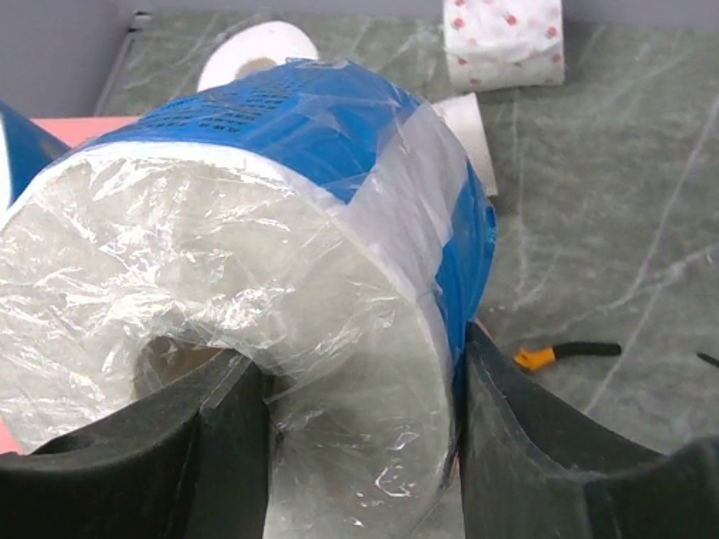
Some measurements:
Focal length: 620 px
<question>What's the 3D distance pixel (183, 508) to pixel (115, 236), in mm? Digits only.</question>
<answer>56</answer>
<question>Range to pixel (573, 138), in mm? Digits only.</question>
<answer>632</answer>
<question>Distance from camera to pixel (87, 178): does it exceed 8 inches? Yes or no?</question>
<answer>no</answer>
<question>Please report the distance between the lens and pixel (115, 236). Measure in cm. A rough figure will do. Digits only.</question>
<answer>12</answer>
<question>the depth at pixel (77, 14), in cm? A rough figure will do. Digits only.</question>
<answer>86</answer>
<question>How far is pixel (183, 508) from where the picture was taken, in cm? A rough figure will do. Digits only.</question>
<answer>8</answer>
